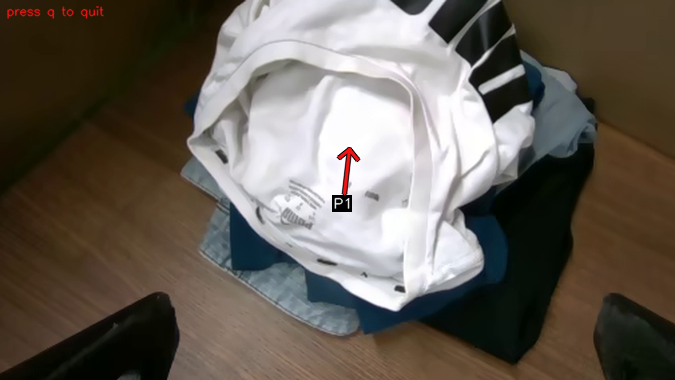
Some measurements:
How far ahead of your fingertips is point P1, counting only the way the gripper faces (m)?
0.177
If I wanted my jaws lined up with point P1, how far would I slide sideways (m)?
left: 0.025
